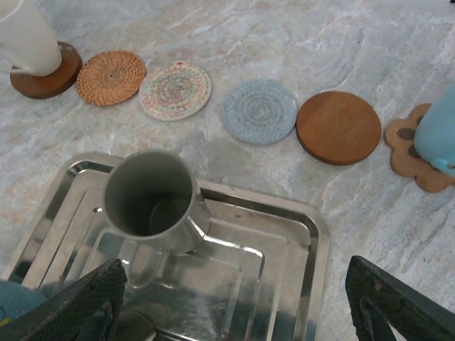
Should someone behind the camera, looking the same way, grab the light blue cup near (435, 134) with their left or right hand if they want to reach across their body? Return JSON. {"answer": "left"}
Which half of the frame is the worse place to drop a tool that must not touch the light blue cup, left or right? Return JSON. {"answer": "right"}
